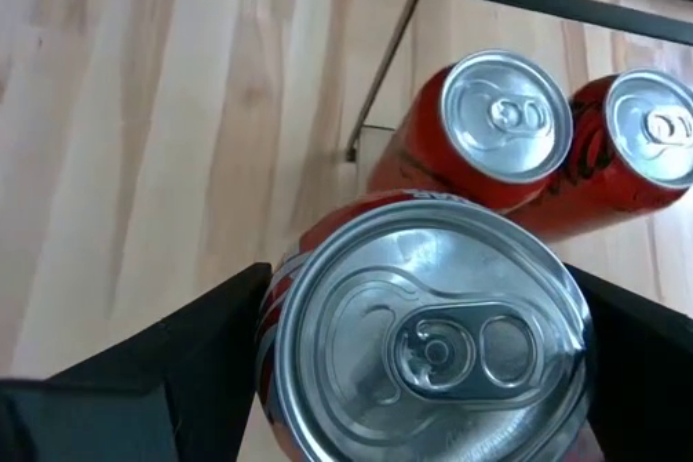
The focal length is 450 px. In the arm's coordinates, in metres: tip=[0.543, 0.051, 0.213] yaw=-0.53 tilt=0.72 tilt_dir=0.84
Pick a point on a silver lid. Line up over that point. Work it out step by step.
Silver lid: at (507, 119)
Where the gripper would land: (418, 288)
Error right in the picture ≈ 0.044 m
Error up in the picture ≈ 0.069 m
Picture right, in the arm's axes = (cos(yaw), sin(yaw)) = (cos(-0.53), sin(-0.53)) = (0.863, -0.506)
Picture up, in the arm's axes = (-sin(yaw), cos(yaw)) = (0.506, 0.863)
Move = error right * picture right + error up * picture up = 0.044 * (0.863, -0.506) + 0.069 * (0.506, 0.863) = (0.073, 0.037) m
Goal = tip + move = (0.543, 0.051) + (0.073, 0.037) = (0.616, 0.088) m
Length of the move = sqrt(0.073^2 + 0.037^2) = 0.082 m
Lined up already (within 0.02 m)? 0.082 >= 0.02, so no
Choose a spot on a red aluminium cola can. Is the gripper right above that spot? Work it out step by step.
Red aluminium cola can: at (480, 144)
Where the gripper would land: (418, 288)
Error right in the picture ≈ 0.032 m
Error up in the picture ≈ 0.058 m
Picture right, in the arm's axes = (cos(yaw), sin(yaw)) = (cos(-0.53), sin(-0.53)) = (0.863, -0.506)
Picture up, in the arm's axes = (-sin(yaw), cos(yaw)) = (0.506, 0.863)
Move = error right * picture right + error up * picture up = 0.032 * (0.863, -0.506) + 0.058 * (0.506, 0.863) = (0.057, 0.034) m
Goal = tip + move = (0.543, 0.051) + (0.057, 0.034) = (0.600, 0.085) m
Length of the move = sqrt(0.057^2 + 0.034^2) = 0.066 m
Lined up (within 0.02 m)? 0.066 >= 0.02, so no
